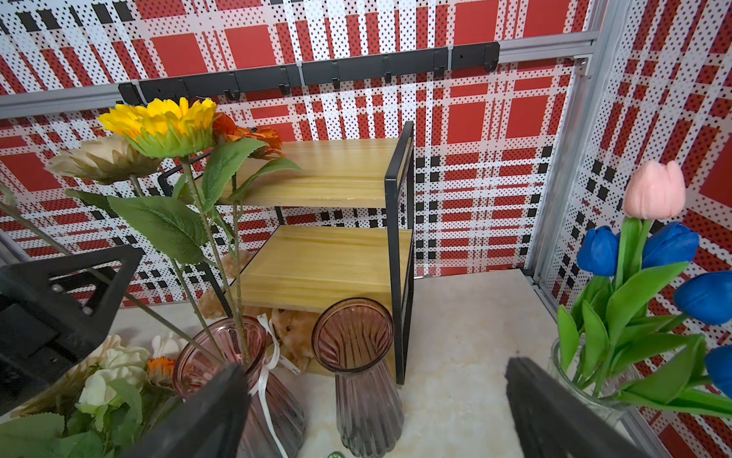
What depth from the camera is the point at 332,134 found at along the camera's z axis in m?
0.535

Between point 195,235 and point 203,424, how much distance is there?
0.254 metres

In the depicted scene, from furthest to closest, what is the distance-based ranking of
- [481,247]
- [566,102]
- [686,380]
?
[481,247]
[566,102]
[686,380]

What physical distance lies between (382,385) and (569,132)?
540 mm

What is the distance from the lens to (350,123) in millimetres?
523

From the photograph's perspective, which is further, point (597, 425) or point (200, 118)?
point (200, 118)

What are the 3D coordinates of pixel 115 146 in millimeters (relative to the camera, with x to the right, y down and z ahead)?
(-251, -77, 285)

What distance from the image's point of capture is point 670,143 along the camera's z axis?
0.361 meters

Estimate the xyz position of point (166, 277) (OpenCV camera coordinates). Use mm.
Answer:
(-508, 116, 721)

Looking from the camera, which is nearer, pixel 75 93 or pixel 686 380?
pixel 686 380

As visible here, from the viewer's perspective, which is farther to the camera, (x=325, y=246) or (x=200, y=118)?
(x=325, y=246)

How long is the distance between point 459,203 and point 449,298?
8.10 inches

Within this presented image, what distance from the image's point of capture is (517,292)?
616 millimetres

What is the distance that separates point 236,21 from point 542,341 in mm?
740

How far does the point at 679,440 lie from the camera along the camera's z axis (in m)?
0.387

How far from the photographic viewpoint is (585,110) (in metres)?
0.480

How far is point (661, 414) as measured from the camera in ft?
1.350

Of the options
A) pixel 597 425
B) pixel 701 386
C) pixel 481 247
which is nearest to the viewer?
pixel 597 425

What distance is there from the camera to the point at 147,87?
0.440 m

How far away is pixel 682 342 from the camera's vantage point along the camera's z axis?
0.219 m

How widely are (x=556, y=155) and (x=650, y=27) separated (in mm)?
215

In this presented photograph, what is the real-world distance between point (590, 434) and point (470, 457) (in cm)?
42.8

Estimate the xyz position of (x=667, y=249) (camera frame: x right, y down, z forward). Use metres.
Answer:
(0.253, 0.016, 0.220)
